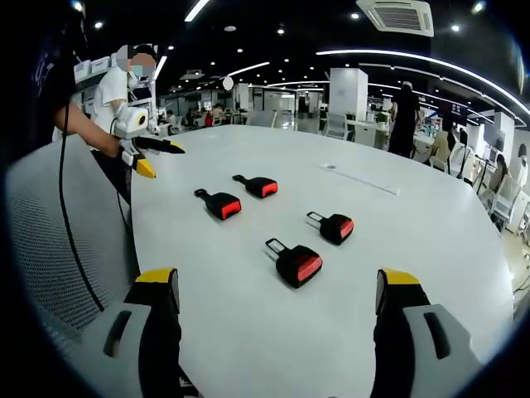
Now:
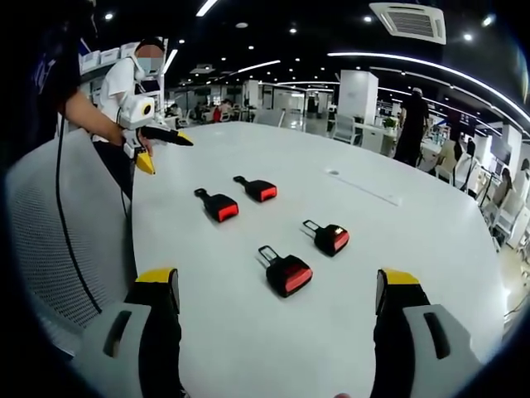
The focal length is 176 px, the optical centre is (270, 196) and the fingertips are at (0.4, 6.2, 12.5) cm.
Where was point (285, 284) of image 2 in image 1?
[296, 274]
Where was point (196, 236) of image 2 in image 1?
[199, 235]
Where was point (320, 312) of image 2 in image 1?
[333, 299]
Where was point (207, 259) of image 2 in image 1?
[212, 255]
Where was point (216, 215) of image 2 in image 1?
[219, 213]
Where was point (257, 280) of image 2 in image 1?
[267, 273]
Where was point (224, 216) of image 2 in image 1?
[227, 214]
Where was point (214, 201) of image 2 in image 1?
[216, 199]
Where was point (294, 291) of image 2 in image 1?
[306, 280]
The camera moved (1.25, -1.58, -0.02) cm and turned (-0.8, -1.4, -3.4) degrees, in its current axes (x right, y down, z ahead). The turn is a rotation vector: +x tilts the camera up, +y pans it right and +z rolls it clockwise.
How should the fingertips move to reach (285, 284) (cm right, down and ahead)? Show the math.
Same point in image 1: (296, 274)
Lens distortion: too large to triangulate
Depth ≈ 19.7 cm
Right of the camera ≈ 1.8 cm
Down from the camera ≈ 10.8 cm
From the fingertips = (right, down, depth) - fingertips = (1.8, 10.8, 19.7) - (0.4, 6.2, 12.5) = (1.4, 4.6, 7.2) cm
Between the fingers? no
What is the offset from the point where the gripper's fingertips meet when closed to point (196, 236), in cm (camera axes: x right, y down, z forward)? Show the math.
Same point in image 1: (199, 235)
Lens distortion: small
Corrected for the turn = (199, 235) rotated by (0.8, 1.4, 3.4) degrees = (202, 228)
Shift in y = 228 - 236 = -8 px, too small to triangulate
Depth ≈ 29.5 cm
Right of the camera ≈ -13.4 cm
Down from the camera ≈ 7.3 cm
From the fingertips = (right, down, depth) - fingertips = (-13.4, 7.3, 29.5) - (0.4, 6.2, 12.5) = (-13.8, 1.1, 17.0) cm
Between the fingers? no
